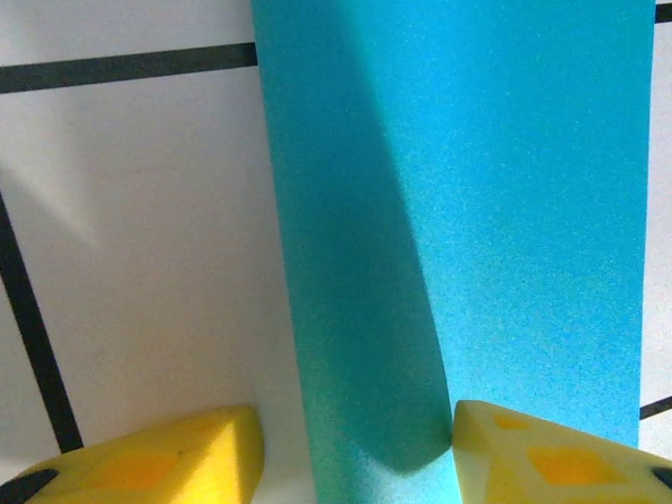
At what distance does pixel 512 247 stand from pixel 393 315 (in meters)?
0.031

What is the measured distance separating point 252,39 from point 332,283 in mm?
46

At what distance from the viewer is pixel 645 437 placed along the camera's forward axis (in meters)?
0.121

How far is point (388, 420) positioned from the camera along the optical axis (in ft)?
0.311

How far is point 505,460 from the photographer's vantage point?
0.066 meters

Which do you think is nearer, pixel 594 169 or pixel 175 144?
pixel 175 144

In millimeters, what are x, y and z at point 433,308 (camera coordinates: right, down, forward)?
(20, 12, 94)

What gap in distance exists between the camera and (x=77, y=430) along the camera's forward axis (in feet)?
0.270

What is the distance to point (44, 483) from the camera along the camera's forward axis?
6.1 cm

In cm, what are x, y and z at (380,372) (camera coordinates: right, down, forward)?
(0.9, 2.5, 9.2)

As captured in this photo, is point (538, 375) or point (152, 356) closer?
point (152, 356)

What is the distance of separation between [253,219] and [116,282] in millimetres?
27

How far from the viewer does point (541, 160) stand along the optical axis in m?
0.096

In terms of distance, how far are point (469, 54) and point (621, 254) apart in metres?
0.062

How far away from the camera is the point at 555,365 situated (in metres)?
0.106

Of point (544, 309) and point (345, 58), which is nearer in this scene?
point (345, 58)

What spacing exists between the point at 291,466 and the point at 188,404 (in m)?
0.026

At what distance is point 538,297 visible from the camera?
0.102 metres

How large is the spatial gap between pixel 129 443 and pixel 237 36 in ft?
0.234

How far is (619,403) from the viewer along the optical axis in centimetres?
11.5

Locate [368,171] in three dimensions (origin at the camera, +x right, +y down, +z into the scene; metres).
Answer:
(0.006, -0.015, 0.085)
